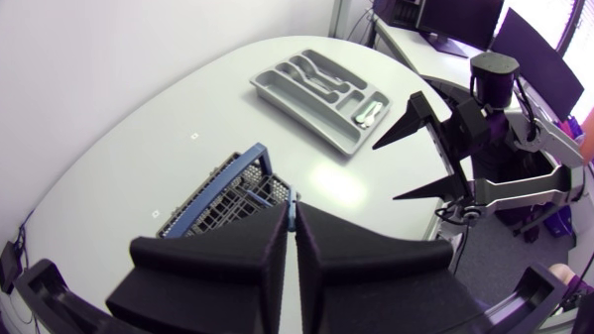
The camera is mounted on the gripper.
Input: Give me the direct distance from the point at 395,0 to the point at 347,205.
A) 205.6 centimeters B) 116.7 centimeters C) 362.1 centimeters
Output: B
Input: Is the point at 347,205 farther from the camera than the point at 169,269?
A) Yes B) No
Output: A
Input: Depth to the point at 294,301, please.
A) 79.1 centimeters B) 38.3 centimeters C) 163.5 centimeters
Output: B
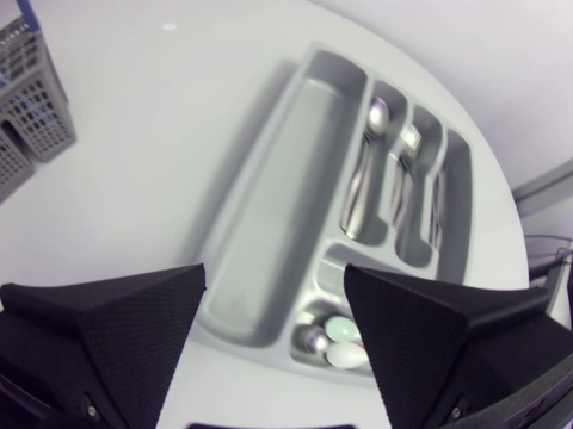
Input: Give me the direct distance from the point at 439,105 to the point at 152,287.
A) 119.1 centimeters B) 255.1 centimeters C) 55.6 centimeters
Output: C
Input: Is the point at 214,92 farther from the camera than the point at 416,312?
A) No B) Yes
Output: B
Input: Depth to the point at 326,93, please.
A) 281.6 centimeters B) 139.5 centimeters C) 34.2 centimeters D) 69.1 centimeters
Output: C
